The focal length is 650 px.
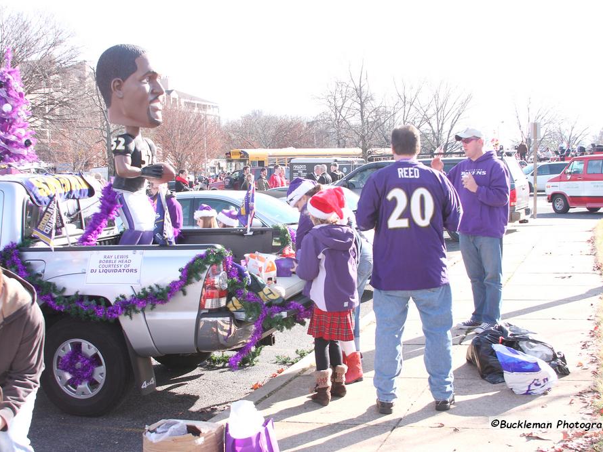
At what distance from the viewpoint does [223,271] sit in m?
4.96

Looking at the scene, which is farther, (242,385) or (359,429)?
(242,385)

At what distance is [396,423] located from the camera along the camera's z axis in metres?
4.61

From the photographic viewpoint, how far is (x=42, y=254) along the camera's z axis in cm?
527

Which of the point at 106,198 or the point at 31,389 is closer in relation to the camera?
the point at 31,389

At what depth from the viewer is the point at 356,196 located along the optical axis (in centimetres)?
1215

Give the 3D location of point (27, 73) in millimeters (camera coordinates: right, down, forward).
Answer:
(-15516, -8642, 36251)

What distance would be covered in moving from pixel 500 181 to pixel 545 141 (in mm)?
71238

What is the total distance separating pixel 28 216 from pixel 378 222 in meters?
3.04

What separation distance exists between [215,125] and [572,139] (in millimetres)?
38028

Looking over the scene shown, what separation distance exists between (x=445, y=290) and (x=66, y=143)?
38586 millimetres

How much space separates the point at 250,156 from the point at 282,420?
121 feet

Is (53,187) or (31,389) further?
(53,187)

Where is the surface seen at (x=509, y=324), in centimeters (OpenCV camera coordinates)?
(185, 88, 578)

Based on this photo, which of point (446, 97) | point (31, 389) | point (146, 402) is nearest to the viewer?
point (31, 389)

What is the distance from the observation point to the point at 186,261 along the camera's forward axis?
486 cm

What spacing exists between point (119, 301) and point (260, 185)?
54.2ft

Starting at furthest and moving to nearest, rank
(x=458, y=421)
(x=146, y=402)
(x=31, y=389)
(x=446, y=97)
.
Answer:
(x=446, y=97) > (x=146, y=402) > (x=458, y=421) > (x=31, y=389)

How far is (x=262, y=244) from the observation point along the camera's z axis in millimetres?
6564

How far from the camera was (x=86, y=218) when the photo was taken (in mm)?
6846

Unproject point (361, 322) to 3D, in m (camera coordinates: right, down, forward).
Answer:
(0.72, 1.15, 7.69)

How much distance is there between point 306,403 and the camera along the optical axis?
519 centimetres

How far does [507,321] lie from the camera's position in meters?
7.18
